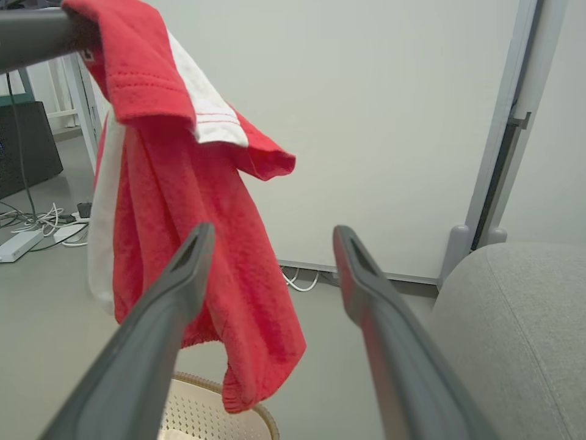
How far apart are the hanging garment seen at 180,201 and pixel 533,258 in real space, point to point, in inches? ~18.3 inches
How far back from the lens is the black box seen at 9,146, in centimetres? ~151.2 centimetres
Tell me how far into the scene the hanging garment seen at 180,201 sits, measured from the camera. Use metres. ~0.135 metres
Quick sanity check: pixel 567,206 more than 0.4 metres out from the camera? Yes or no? Yes
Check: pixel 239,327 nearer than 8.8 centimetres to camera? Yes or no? No
